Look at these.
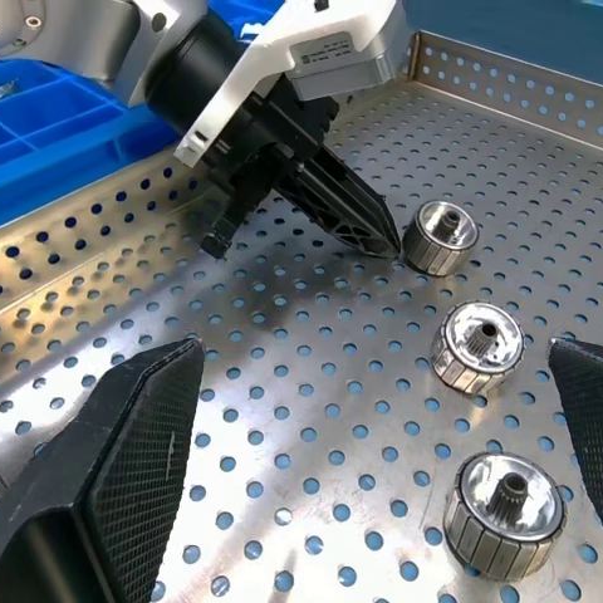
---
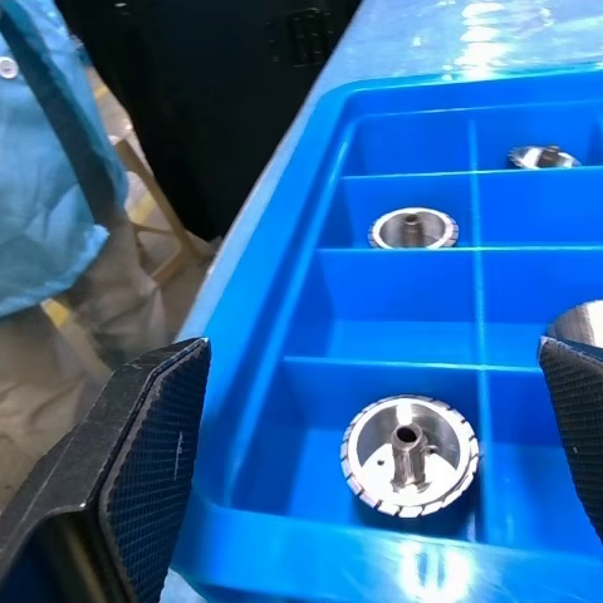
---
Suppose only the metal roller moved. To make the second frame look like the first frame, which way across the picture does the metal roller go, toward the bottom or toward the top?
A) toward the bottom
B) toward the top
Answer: B)
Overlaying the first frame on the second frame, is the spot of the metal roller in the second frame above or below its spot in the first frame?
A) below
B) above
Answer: A)
